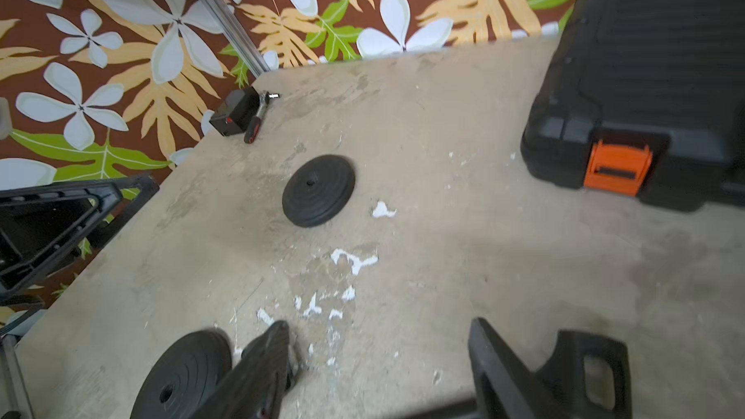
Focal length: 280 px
1. For the orange latch to come early in a sideways sweep across the picture, which side should the sweep start on, right or left? Answer in JSON.
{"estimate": "right"}
2. If something moved straight from the lens to each object at the same pace, which trip, to the disc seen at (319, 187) or the orange latch, would be quicker? Answer in JSON.
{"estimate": "the orange latch"}
3. Suppose the disc were carried across to the other side of the gripper. Would the gripper then be to the left of it, as the camera sees it? Answer in JSON.
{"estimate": "yes"}
4. If the photo were rotated 90 degrees clockwise, would the disc appear above or below the orange latch? Answer in JSON.
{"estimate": "above"}
